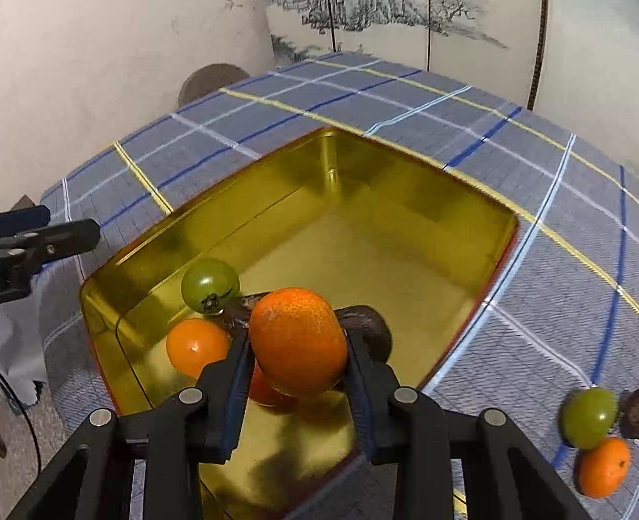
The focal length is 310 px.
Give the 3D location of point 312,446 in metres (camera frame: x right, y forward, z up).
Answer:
(-0.002, 0.138, -0.096)

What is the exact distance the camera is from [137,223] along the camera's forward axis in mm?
260

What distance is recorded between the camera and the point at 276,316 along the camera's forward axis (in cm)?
9.7

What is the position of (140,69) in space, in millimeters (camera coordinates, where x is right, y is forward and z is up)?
(-871, 1116, 958)

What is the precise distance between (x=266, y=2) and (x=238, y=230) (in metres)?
1.72

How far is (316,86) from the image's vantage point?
1.464 feet

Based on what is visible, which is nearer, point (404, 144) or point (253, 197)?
point (253, 197)

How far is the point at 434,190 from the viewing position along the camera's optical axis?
210mm

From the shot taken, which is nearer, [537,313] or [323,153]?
[537,313]

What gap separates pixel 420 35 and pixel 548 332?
44.98 inches

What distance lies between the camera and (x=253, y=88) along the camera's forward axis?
47.2 centimetres

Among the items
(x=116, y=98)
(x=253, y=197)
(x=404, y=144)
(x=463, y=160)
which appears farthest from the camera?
(x=116, y=98)

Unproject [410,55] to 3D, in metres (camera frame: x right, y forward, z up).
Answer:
(0.369, 0.960, 0.784)

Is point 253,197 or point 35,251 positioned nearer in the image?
point 35,251

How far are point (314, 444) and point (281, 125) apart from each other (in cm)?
34.7

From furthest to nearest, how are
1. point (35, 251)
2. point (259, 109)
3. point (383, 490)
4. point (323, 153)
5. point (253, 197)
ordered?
point (259, 109) > point (323, 153) > point (253, 197) > point (383, 490) > point (35, 251)

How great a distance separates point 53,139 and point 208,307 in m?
1.61

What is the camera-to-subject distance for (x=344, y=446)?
13.7cm

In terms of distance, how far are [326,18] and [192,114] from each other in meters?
1.12

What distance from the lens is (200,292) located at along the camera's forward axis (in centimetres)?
16.8

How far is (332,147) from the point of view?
25.3 centimetres

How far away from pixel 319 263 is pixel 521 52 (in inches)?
33.20

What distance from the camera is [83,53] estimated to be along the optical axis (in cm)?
86.0
